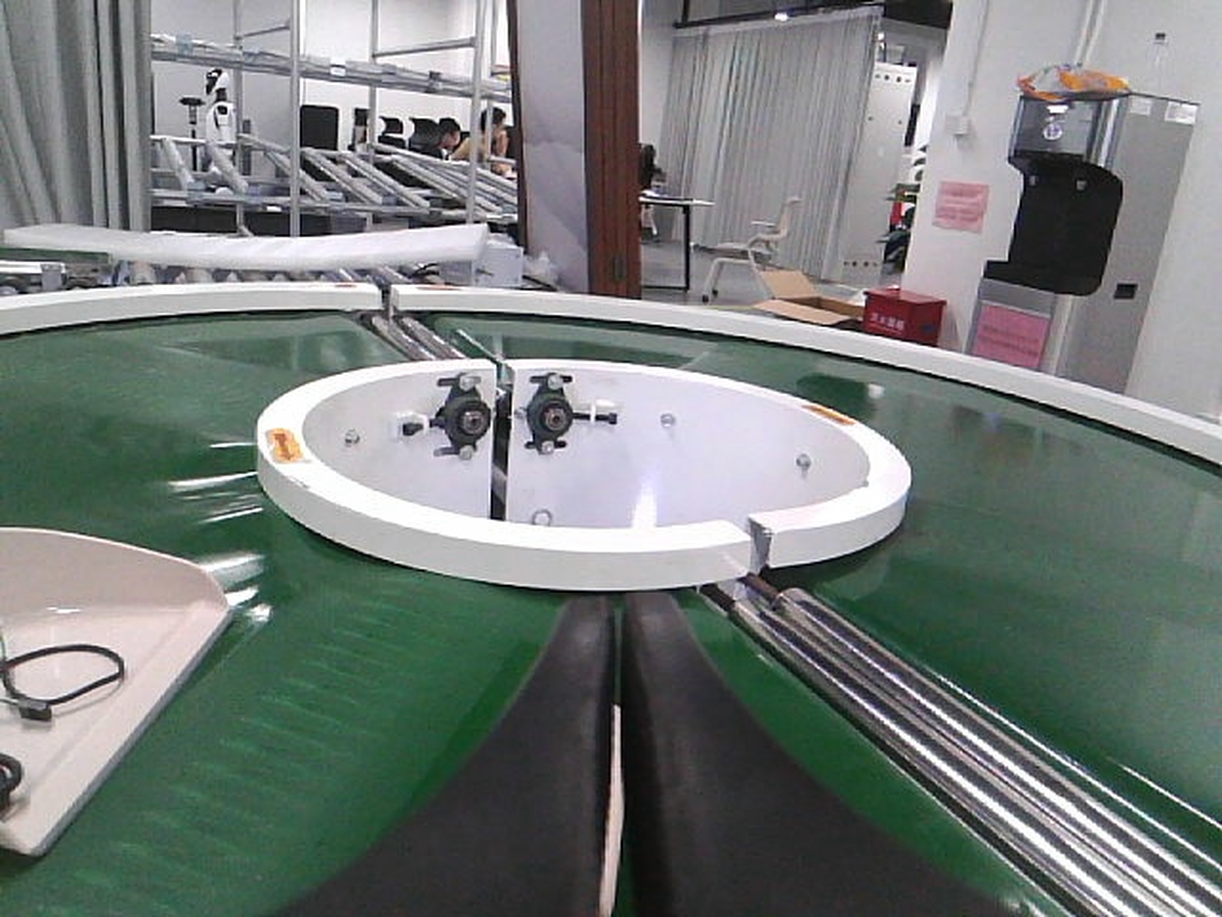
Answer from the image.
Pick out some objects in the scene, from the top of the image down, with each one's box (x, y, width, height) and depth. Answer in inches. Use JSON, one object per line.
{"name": "white curved panel", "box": [0, 283, 380, 51], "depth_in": 51.8}
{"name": "white curved panel", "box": [391, 287, 831, 177], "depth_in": 51.1}
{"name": "black round knob", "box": [441, 392, 52, 55], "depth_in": 44.5}
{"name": "metal rail", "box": [705, 577, 517, 340], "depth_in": 19.3}
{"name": "black cable", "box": [0, 644, 126, 78], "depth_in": 19.3}
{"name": "black cable", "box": [0, 753, 23, 59], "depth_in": 16.9}

